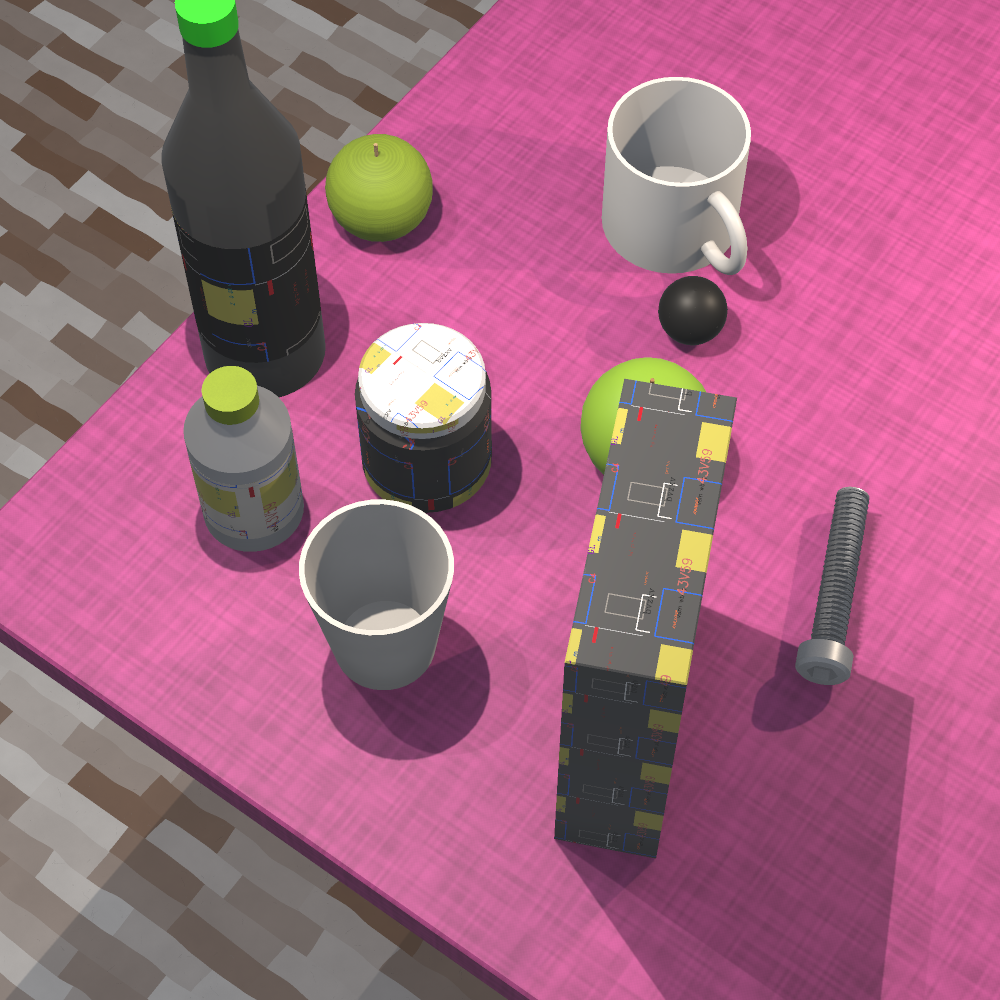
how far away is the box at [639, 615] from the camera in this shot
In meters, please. 0.941 m or so.
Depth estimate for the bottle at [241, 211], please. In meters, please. About 1.106 m from the camera.
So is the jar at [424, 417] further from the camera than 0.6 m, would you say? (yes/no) Yes
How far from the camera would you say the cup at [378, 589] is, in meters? The cup at [378, 589] sits about 1.176 m away.
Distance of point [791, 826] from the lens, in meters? Somewhere near 1.118 m.
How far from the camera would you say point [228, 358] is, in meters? The camera is 1.230 m from point [228, 358].
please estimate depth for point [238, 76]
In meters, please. Point [238, 76] sits about 1.057 m away.
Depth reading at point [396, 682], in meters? Its depth is about 1.151 m.
